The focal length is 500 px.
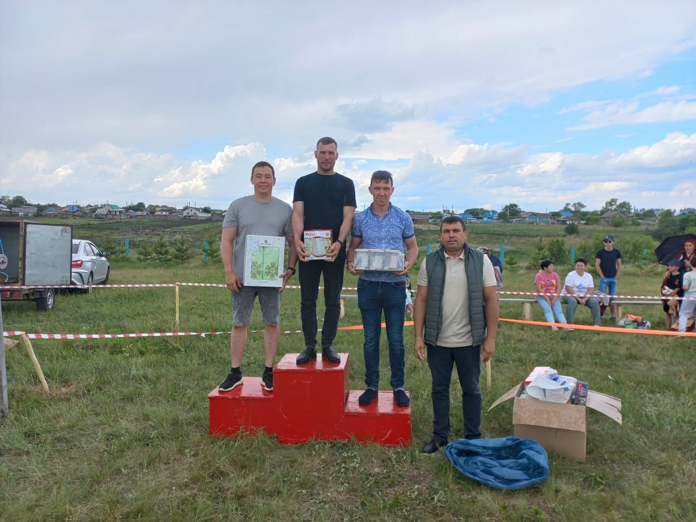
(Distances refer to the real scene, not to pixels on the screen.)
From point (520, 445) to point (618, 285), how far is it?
1427 cm

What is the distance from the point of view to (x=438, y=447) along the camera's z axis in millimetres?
3871

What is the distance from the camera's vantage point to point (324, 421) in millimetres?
4023

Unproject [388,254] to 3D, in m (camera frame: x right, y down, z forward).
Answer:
(0.31, -0.05, 3.85)

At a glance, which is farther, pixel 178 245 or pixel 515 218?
pixel 515 218

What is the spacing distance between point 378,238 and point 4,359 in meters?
3.49

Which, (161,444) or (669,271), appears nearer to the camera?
(161,444)

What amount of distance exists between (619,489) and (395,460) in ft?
4.92

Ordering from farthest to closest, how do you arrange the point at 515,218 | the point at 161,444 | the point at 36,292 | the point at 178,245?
the point at 515,218 > the point at 178,245 > the point at 36,292 > the point at 161,444

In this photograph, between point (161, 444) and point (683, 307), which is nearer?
point (161, 444)

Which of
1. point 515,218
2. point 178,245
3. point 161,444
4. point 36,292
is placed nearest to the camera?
point 161,444

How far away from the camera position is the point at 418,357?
3814 millimetres

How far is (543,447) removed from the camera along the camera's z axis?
12.8ft

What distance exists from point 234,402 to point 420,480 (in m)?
1.60

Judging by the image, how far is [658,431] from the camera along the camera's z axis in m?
4.14

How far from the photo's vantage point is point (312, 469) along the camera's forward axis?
11.8 feet

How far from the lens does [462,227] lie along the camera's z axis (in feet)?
12.5

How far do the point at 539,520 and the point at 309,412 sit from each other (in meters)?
1.83

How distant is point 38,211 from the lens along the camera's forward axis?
109 feet

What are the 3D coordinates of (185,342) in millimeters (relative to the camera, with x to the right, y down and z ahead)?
(-2222, 1113, 6875)

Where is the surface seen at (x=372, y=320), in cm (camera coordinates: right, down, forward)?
(20, 48, 407)

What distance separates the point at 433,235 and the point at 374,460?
2584 centimetres

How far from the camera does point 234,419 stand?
13.4 feet
